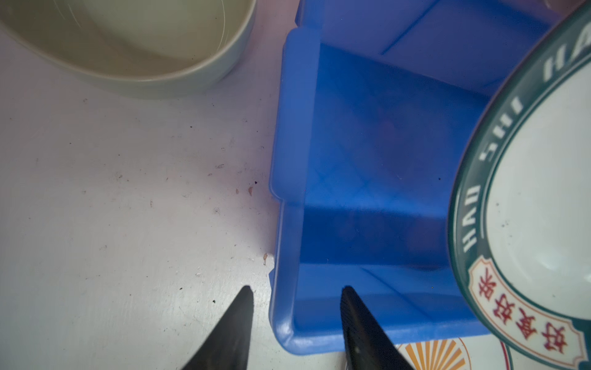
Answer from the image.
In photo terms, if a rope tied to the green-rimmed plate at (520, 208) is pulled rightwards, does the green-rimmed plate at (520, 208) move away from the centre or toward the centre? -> away from the centre
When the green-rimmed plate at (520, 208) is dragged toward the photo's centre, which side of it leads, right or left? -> left
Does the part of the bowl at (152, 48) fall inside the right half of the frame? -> no
